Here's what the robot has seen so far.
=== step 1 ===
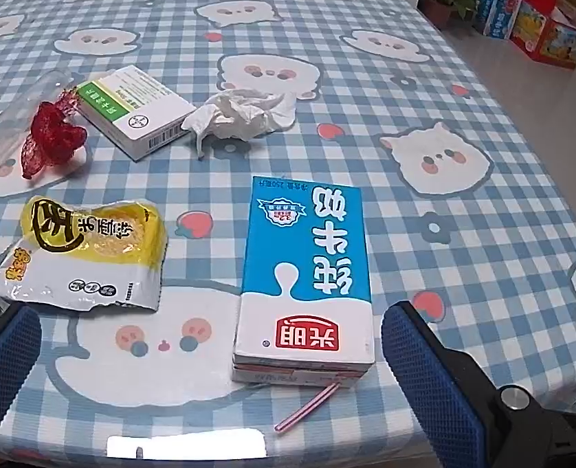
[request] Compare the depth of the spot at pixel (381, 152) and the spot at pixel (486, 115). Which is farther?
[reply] The spot at pixel (486, 115) is more distant.
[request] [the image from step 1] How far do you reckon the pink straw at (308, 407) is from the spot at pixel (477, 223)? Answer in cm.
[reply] Around 19.3 cm.
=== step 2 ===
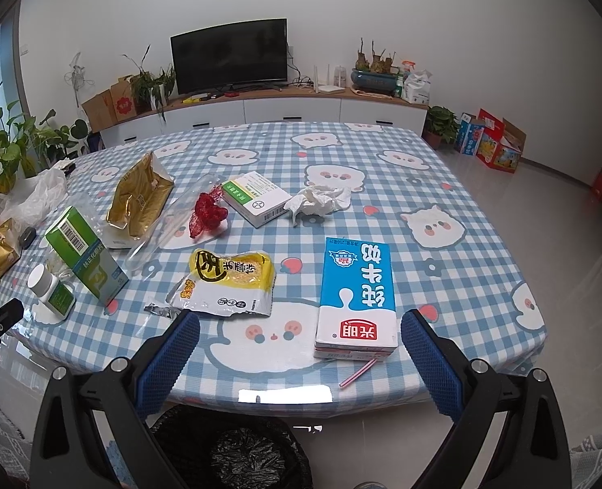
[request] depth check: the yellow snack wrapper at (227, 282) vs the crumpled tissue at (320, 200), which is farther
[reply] The crumpled tissue is more distant.
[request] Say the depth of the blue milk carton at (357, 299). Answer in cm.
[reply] The blue milk carton at (357, 299) sits about 20.0 cm away.
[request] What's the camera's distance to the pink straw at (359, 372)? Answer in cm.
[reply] Roughly 18.3 cm from the viewpoint.
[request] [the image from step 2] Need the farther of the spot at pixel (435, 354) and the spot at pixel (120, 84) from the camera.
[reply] That would be the spot at pixel (120, 84).
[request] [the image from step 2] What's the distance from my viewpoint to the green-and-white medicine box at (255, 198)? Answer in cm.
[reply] Close to 32.2 cm.
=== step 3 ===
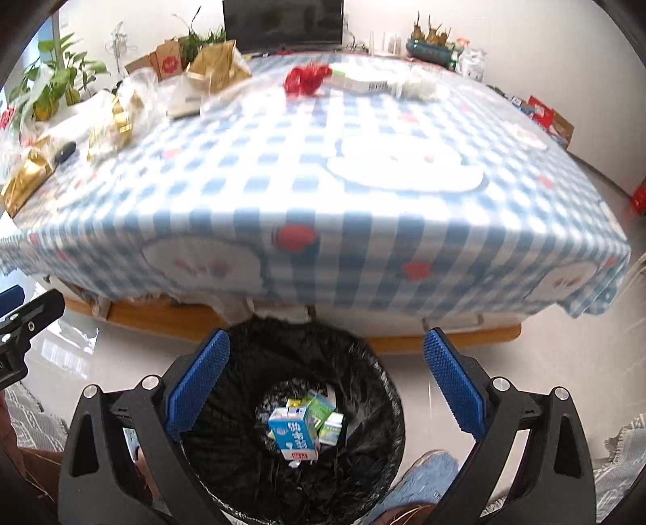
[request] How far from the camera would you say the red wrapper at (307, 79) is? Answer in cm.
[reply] Approximately 22.0 cm.
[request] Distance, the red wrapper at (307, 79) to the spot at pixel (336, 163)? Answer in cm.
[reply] They're about 15.7 cm apart.
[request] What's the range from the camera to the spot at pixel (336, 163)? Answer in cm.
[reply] About 15.3 cm.
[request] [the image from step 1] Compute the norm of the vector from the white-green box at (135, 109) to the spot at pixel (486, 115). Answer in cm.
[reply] They're about 34.6 cm apart.
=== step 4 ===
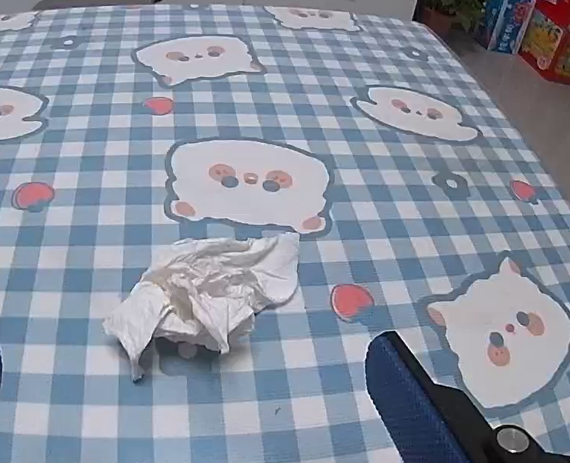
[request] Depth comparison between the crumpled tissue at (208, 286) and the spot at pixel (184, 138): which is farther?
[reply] Probably the spot at pixel (184, 138).
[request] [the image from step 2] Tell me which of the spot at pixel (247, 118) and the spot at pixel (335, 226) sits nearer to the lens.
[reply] I'd say the spot at pixel (335, 226).
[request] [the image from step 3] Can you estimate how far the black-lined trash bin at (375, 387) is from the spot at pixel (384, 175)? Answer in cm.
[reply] The distance is about 24.5 cm.
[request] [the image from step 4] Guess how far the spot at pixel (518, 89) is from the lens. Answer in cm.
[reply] Roughly 154.3 cm from the viewpoint.
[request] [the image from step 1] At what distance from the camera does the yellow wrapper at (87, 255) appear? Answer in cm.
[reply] Estimated at 23.2 cm.
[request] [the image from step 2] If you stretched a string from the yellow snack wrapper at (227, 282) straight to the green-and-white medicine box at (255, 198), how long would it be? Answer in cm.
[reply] About 12.6 cm.
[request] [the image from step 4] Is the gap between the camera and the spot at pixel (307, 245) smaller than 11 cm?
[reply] No
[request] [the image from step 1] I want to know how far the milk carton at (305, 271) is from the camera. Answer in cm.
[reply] 21.0 cm.
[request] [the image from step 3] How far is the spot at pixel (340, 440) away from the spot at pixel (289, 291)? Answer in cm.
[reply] Somewhere around 37.1 cm.
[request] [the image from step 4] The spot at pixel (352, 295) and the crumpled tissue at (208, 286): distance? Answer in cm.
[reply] That's roughly 8.6 cm.
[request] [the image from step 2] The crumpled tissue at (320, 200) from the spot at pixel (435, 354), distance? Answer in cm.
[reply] Straight line: 23.7 cm.
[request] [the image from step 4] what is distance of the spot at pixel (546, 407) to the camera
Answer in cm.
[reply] I'd say 21.7 cm.
